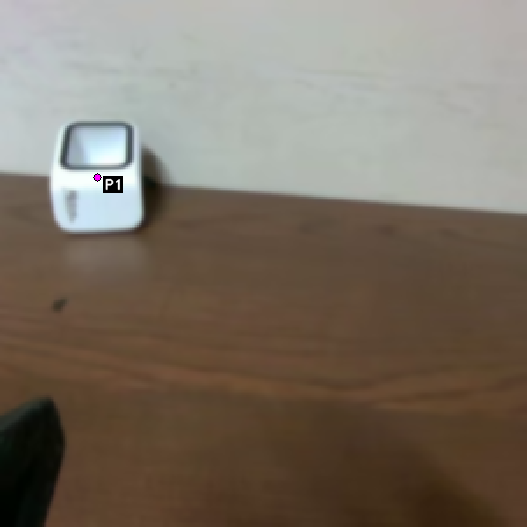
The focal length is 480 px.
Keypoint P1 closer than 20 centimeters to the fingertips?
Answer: No
